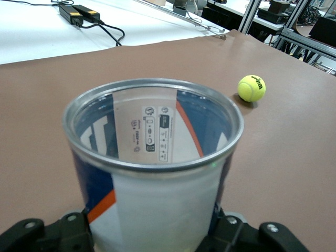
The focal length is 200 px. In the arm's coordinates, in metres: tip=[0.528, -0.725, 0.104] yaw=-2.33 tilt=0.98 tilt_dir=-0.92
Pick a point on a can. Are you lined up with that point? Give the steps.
Can: at (157, 199)
Where the gripper would land if lowered vertically: (141, 251)
Offset right in the image ≈ -0.011 m, after correcting for the viewing angle (in raw pixels, the point is right of the landing spot)
Offset up in the image ≈ -0.039 m, after correcting for the viewing angle (in raw pixels, the point is above the landing spot)
Image right, in the arm's axes = (cos(yaw), sin(yaw)) = (cos(-2.33), sin(-2.33)) = (-0.688, -0.725)
Image up, in the arm's axes = (-sin(yaw), cos(yaw)) = (0.725, -0.688)
Move = offset right * image right + offset up * image up = -0.011 * (-0.688, -0.725) + (-0.039) * (0.725, -0.688) = (-0.021, 0.035) m
New position = tip + move = (0.528, -0.725) + (-0.021, 0.035) = (0.507, -0.690) m
Length of the move = sqrt((-0.021)^2 + 0.035^2) = 0.041 m
Lined up (within 0.02 m)? 0.041 >= 0.02, so no
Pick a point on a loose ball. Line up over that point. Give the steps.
Loose ball: at (251, 88)
Where the gripper would land if lowered vertically: (141, 251)
Offset right in the image ≈ 0.227 m
Offset up in the image ≈ 0.352 m
Image right, in the arm's axes = (cos(yaw), sin(yaw)) = (cos(-2.33), sin(-2.33)) = (-0.688, -0.725)
Image up, in the arm's axes = (-sin(yaw), cos(yaw)) = (0.725, -0.688)
Move = offset right * image right + offset up * image up = 0.227 * (-0.688, -0.725) + 0.352 * (0.725, -0.688) = (0.099, -0.407) m
New position = tip + move = (0.528, -0.725) + (0.099, -0.407) = (0.627, -1.132) m
Length of the move = sqrt(0.099^2 + (-0.407)^2) = 0.419 m
Already lined up (within 0.02 m)? 0.419 >= 0.02, so no
